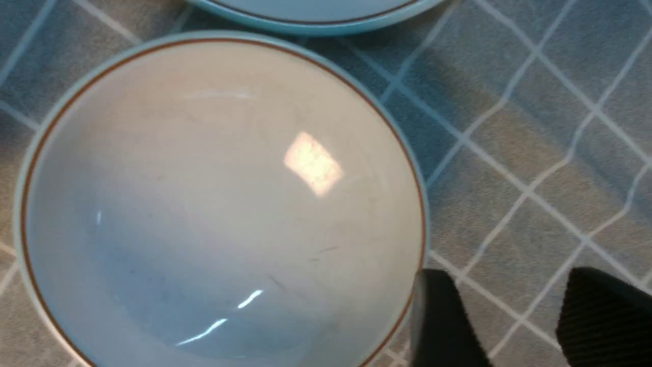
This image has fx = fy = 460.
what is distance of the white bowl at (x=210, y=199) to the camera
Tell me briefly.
Close to 18.0 cm.

